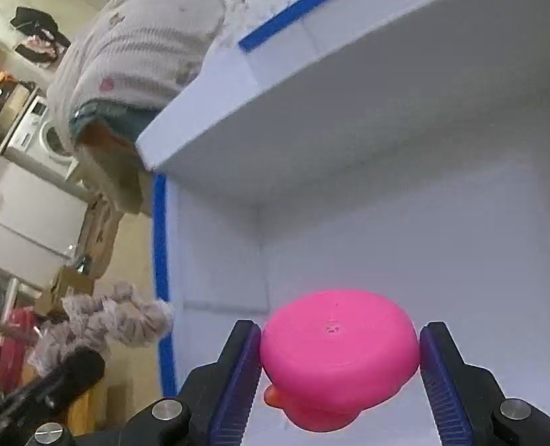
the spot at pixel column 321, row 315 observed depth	0.121 m
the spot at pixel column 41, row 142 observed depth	2.644 m
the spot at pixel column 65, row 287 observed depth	2.075 m
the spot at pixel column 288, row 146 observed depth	0.317 m
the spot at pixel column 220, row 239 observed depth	0.366 m
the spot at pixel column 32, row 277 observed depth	2.273 m
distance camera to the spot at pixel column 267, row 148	0.318 m
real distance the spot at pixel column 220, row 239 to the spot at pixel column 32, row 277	2.456 m
